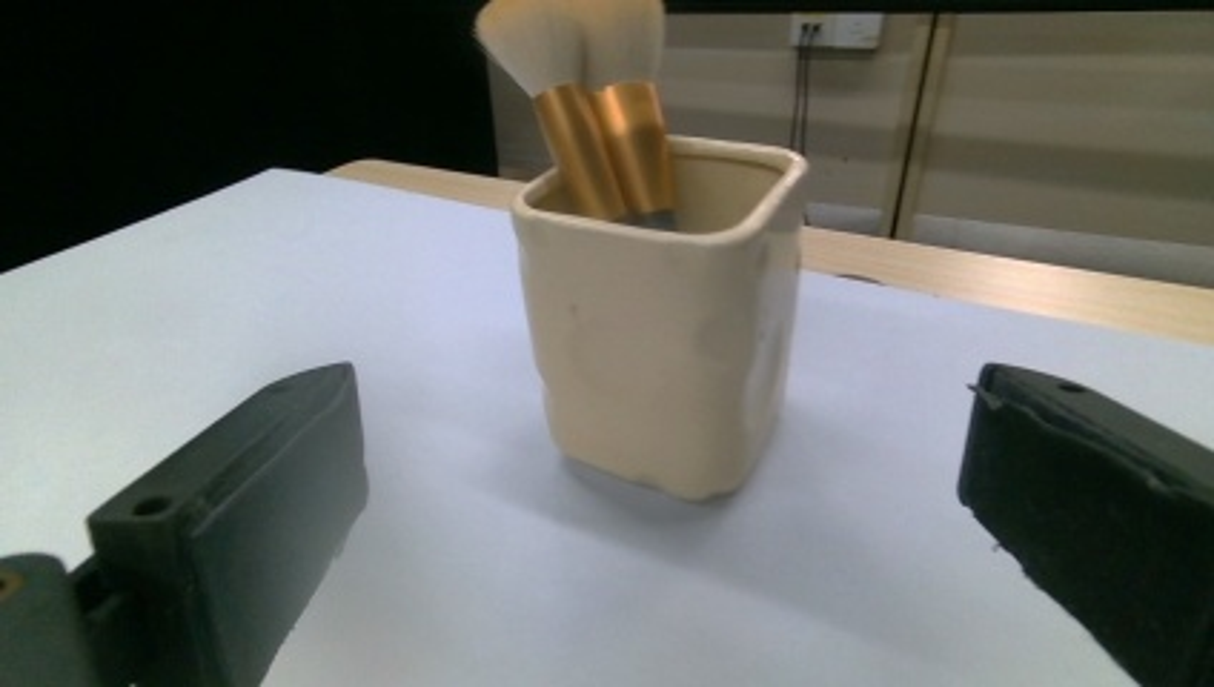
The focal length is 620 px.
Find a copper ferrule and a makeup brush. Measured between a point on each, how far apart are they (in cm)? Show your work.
Copper ferrule: pixel (562, 107), depth ≈ 20.3 cm
Makeup brush: pixel (528, 32), depth ≈ 19.4 cm
Gap across the image ≈ 2.2 cm
Depth gap = 20.3 − 19.4 = 0.9 cm
Total distance = √(gap across the image² + depth gap²) = √(2.2² + 0.9²) = 2.4 cm
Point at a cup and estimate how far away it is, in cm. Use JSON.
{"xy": [659, 307], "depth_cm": 18.0}
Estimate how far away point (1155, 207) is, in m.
1.14
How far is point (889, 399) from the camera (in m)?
0.27
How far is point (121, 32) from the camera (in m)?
0.89
